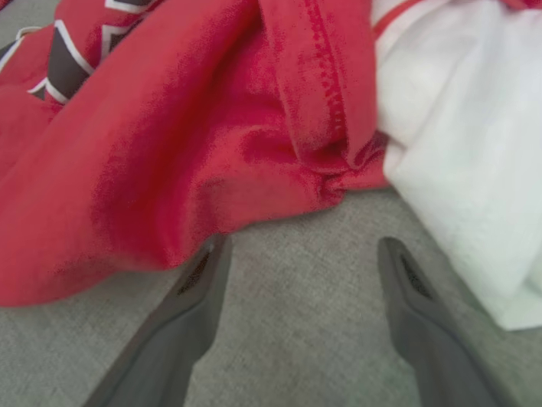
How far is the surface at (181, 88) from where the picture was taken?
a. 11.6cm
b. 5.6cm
a.
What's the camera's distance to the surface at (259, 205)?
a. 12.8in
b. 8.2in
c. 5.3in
c.
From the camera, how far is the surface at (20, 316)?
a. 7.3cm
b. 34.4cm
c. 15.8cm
c.
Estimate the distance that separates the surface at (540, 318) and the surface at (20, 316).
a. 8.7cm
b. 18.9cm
b.
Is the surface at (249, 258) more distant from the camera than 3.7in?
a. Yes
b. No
a.
